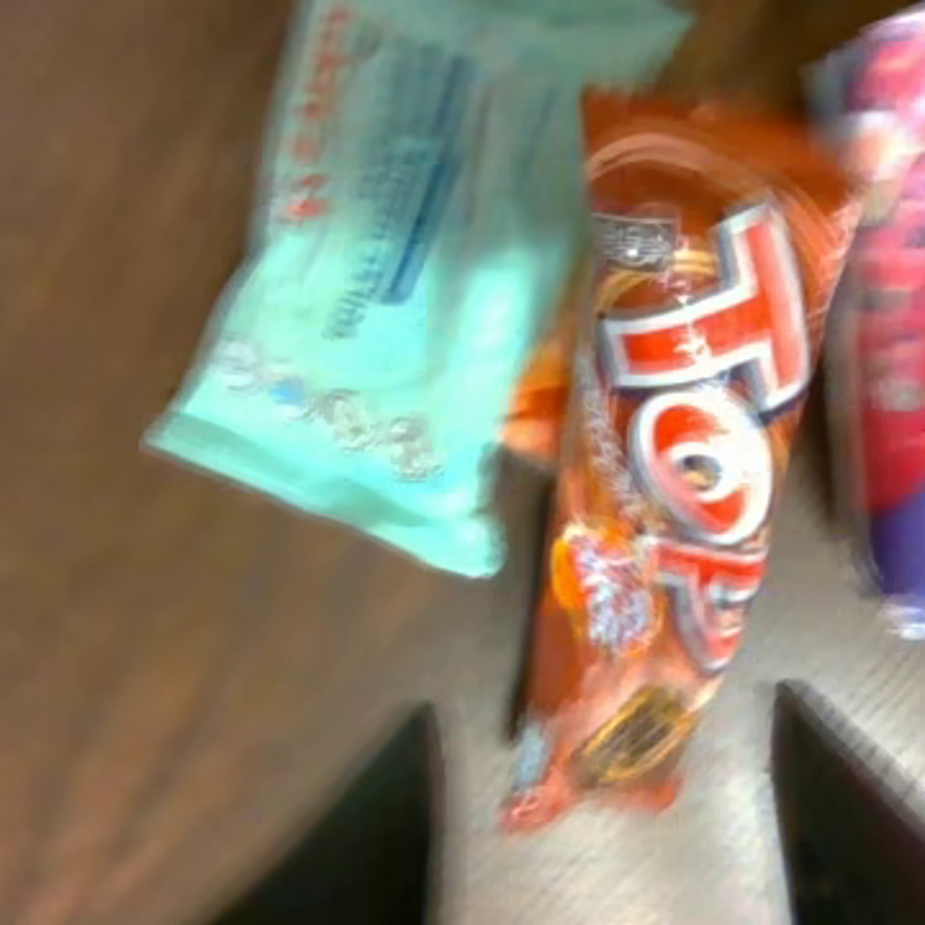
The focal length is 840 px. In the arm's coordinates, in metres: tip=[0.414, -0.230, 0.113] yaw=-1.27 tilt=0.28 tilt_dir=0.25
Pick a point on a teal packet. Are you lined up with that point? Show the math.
Teal packet: pixel (417, 232)
Where the gripper would land: (579, 527)
Gap right in the picture ≈ -0.032 m
Gap up in the picture ≈ 0.069 m
Picture right, in the arm's axes = (cos(yaw), sin(yaw)) = (cos(-1.27), sin(-1.27)) = (0.296, -0.955)
Picture up, in the arm's axes = (-sin(yaw), cos(yaw)) = (0.955, 0.296)
Move = gap right · picture right + gap up · picture up = -0.032 · (0.296, -0.955) + 0.069 · (0.955, 0.296) = (0.056, 0.051) m
New position = tip + move = (0.414, -0.230) + (0.056, 0.051) = (0.470, -0.179) m
Length of the move = √(0.056² + 0.051²) = 0.076 m
Lined up (within 0.02 m)? 0.076 ≥ 0.02, so no
